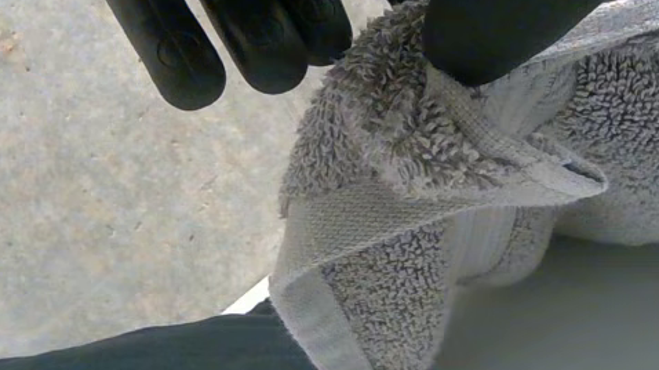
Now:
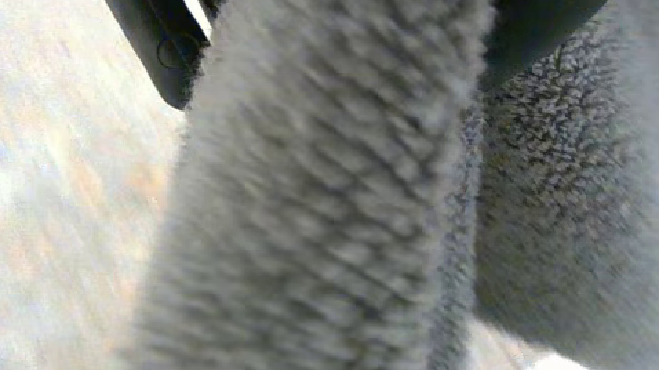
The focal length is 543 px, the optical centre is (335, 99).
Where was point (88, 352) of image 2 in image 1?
out of view
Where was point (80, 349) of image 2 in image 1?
out of view
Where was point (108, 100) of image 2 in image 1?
out of view
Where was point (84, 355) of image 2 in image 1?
out of view
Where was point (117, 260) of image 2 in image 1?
out of view
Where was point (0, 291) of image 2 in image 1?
out of view
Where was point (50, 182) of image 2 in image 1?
out of view
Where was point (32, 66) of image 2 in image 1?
out of view
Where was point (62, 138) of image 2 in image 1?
out of view
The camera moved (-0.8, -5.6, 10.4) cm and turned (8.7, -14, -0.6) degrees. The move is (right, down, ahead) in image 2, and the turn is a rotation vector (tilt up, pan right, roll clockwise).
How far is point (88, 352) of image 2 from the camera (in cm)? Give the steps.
Same point in image 1: out of view, so can't triangulate
Depth by eye ≈ 54.4 cm
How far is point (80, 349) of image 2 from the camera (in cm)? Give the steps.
Same point in image 1: out of view, so can't triangulate
Depth by eye ≈ 54.3 cm
